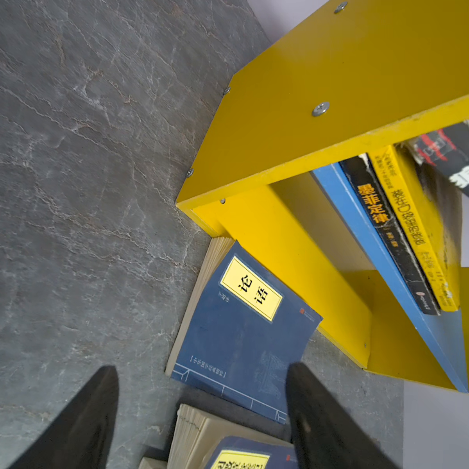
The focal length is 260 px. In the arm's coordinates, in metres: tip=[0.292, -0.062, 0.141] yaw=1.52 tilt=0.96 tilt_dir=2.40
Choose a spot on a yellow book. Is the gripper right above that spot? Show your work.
Yellow book: pixel (423, 197)
Going straight down, the gripper lands at: (75, 337)
Gap right in the picture ≈ 0.162 m
Gap up in the picture ≈ 0.088 m
Picture right, in the arm's axes = (cos(yaw), sin(yaw)) = (cos(1.52), sin(1.52)) = (0.051, 0.999)
Picture up, in the arm's axes = (-sin(yaw), cos(yaw)) = (-0.999, 0.051)
Move = gap right × picture right + gap up × picture up = 0.162 × (0.051, 0.999) + 0.088 × (-0.999, 0.051) = (-0.080, 0.166) m
Target = tip + move = (0.292, -0.062) + (-0.080, 0.166) = (0.212, 0.104) m
Distance to move = √((-0.080)² + 0.166²) = 0.184 m
Lined up (within 0.02 m)? 0.184 ≥ 0.02, so no
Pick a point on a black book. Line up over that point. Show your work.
Black book: pixel (358, 167)
Going straight down, the gripper lands at: (75, 337)
Gap right in the picture ≈ 0.098 m
Gap up in the picture ≈ 0.097 m
Picture right, in the arm's axes = (cos(yaw), sin(yaw)) = (cos(1.52), sin(1.52)) = (0.051, 0.999)
Picture up, in the arm's axes = (-sin(yaw), cos(yaw)) = (-0.999, 0.051)
Move = gap right × picture right + gap up × picture up = 0.098 × (0.051, 0.999) + 0.097 × (-0.999, 0.051) = (-0.092, 0.103) m
Target = tip + move = (0.292, -0.062) + (-0.092, 0.103) = (0.200, 0.041) m
Distance to move = √((-0.092)² + 0.103²) = 0.138 m
Already lined up (within 0.02 m)? 0.138 ≥ 0.02, so no
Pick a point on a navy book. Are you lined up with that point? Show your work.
Navy book: pixel (248, 326)
Going straight down, the gripper lands at: (75, 337)
Gap right in the picture ≈ 0.170 m
Gap up in the picture ≈ -0.003 m
Picture right, in the arm's axes = (cos(yaw), sin(yaw)) = (cos(1.52), sin(1.52)) = (0.051, 0.999)
Picture up, in the arm's axes = (-sin(yaw), cos(yaw)) = (-0.999, 0.051)
Move = gap right × picture right + gap up × picture up = 0.170 × (0.051, 0.999) + (-0.003) × (-0.999, 0.051) = (0.012, 0.170) m
Target = tip + move = (0.292, -0.062) + (0.012, 0.170) = (0.304, 0.108) m
Distance to move = √(0.012² + 0.170²) = 0.170 m
Lined up (within 0.02 m)? 0.170 ≥ 0.02, so no
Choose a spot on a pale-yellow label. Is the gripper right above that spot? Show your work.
Pale-yellow label: pixel (240, 280)
Going straight down, the gripper lands at: (75, 337)
Gap right in the picture ≈ 0.154 m
Gap up in the picture ≈ 0.041 m
Picture right, in the arm's axes = (cos(yaw), sin(yaw)) = (cos(1.52), sin(1.52)) = (0.051, 0.999)
Picture up, in the arm's axes = (-sin(yaw), cos(yaw)) = (-0.999, 0.051)
Move = gap right × picture right + gap up × picture up = 0.154 × (0.051, 0.999) + 0.041 × (-0.999, 0.051) = (-0.033, 0.156) m
Target = tip + move = (0.292, -0.062) + (-0.033, 0.156) = (0.259, 0.094) m
Distance to move = √((-0.033)² + 0.156²) = 0.159 m
Lined up (within 0.02 m)? 0.159 ≥ 0.02, so no
